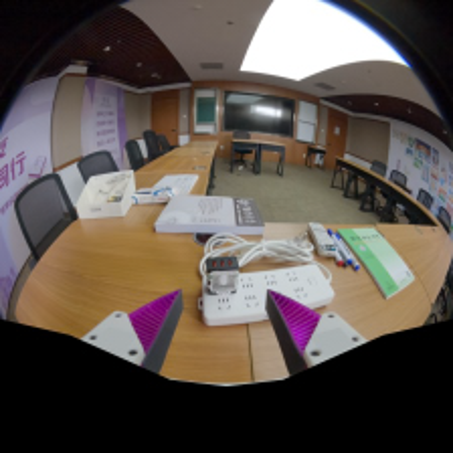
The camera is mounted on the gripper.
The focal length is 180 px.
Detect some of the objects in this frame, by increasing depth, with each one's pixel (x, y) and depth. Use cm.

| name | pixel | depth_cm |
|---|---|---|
| white power strip | [308, 286] | 26.7 |
| marker pen | [350, 259] | 34.5 |
| white remote control | [320, 237] | 40.4 |
| thick white book | [189, 213] | 48.7 |
| white cardboard box | [94, 201] | 50.5 |
| black office chair | [100, 162] | 114.5 |
| black office chair | [134, 152] | 163.4 |
| black office chair | [150, 140] | 219.4 |
| black office chair | [164, 146] | 285.7 |
| black office chair | [243, 150] | 401.7 |
| large black screen | [247, 112] | 459.9 |

